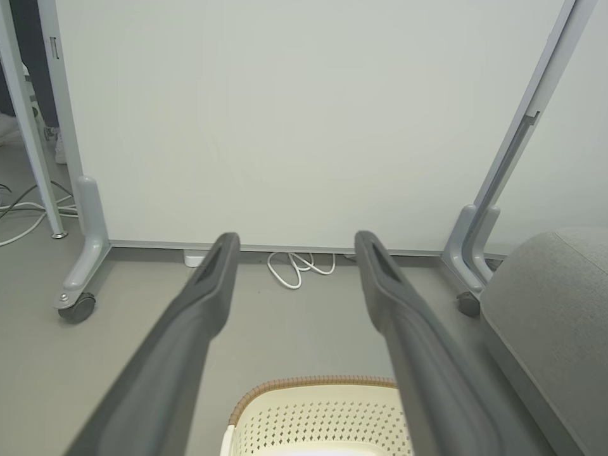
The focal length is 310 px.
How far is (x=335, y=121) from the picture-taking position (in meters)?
0.671

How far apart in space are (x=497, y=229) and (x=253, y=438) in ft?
2.812

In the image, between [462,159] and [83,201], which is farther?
[462,159]

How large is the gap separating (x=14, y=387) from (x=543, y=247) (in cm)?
97.4

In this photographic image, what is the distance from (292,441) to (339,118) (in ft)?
1.997

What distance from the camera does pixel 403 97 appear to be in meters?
0.662

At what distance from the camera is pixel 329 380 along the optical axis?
43.9 cm

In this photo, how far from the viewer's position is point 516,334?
57.2cm

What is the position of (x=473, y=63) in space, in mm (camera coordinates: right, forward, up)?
(364, 640, 354)

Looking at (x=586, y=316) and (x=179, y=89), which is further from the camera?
(x=179, y=89)

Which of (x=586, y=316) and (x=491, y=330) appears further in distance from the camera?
(x=491, y=330)

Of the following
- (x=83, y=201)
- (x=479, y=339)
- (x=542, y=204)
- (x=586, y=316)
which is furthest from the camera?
(x=542, y=204)

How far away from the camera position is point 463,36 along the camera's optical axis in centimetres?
60.8

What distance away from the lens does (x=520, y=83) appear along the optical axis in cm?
67.6

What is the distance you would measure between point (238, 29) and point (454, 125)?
515 millimetres

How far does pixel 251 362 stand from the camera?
62.6 cm

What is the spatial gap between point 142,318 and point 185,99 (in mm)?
471

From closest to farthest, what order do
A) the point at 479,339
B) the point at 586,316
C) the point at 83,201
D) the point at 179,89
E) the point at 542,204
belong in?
1. the point at 586,316
2. the point at 179,89
3. the point at 83,201
4. the point at 479,339
5. the point at 542,204

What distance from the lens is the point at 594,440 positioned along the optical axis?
416 millimetres

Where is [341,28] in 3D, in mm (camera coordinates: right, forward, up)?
(73, 575, 382)

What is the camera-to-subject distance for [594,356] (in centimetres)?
43.3

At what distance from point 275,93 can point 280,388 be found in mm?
534

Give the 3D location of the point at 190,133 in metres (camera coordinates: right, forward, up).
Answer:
(-0.238, 0.646, 0.199)
